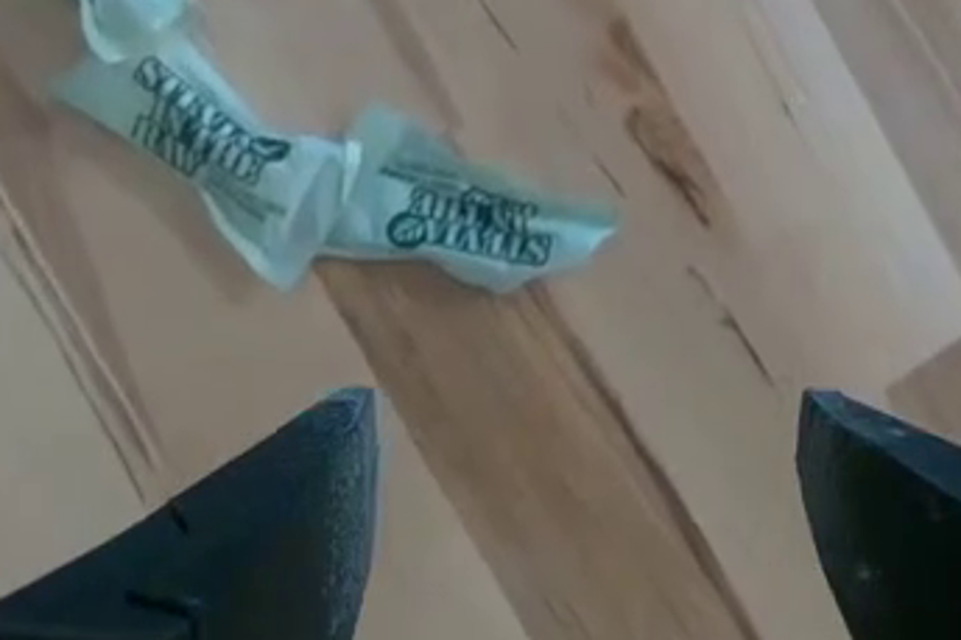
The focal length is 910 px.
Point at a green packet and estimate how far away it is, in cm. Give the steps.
Location: (439, 211)
Endpoints: (352, 179), (611, 237)
Span in the image = √((611 − 352)² + (237 − 179)²) = 265 px
True span ≈ 5.5 cm
Depth = focal length × true span ÷ span in the image = 910 × 5.5 ÷ 265 = 18.9 cm
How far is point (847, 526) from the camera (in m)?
0.093
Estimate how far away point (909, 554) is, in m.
0.082
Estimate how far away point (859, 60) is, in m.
0.216
